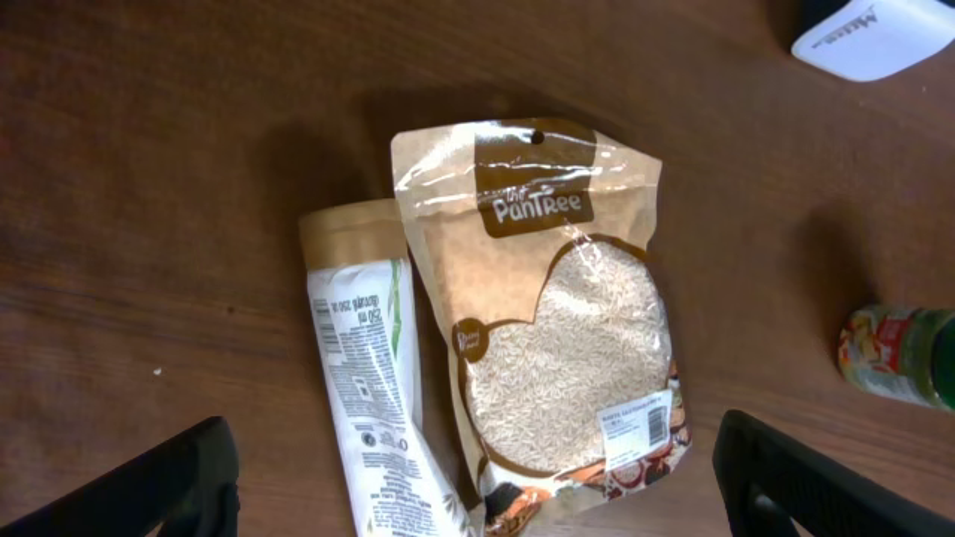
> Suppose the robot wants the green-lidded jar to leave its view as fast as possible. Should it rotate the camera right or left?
left
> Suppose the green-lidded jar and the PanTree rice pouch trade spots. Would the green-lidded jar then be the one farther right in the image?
no
